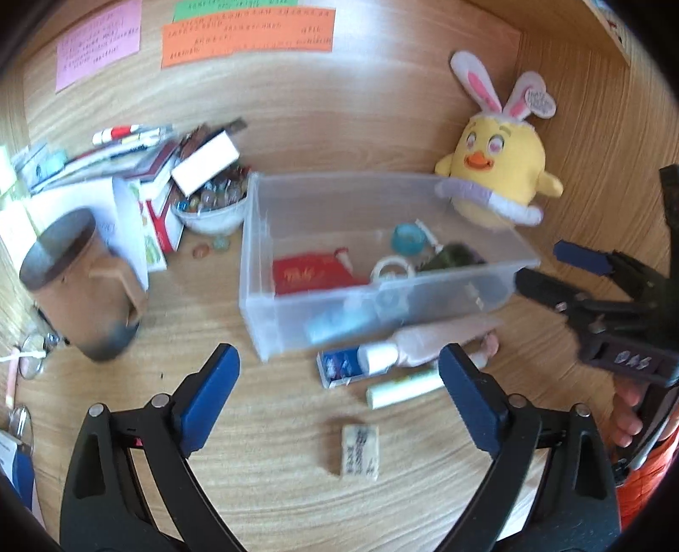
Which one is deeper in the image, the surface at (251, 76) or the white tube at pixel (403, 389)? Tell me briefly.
Farther: the surface at (251, 76)
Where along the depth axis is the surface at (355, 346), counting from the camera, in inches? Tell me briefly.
Its depth is about 8.1 inches.
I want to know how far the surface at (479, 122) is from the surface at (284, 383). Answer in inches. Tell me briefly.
It comes to 15.4 inches.
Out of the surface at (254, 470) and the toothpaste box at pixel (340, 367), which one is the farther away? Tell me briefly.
The toothpaste box at pixel (340, 367).
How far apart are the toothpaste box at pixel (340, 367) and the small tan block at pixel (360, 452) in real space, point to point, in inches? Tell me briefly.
Estimated: 2.6 inches.
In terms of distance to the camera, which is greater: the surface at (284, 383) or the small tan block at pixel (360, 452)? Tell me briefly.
The farther one is the surface at (284, 383).
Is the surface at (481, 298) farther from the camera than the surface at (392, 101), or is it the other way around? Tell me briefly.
That would be the surface at (392, 101).
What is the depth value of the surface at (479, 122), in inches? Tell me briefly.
I'd say 11.1 inches.
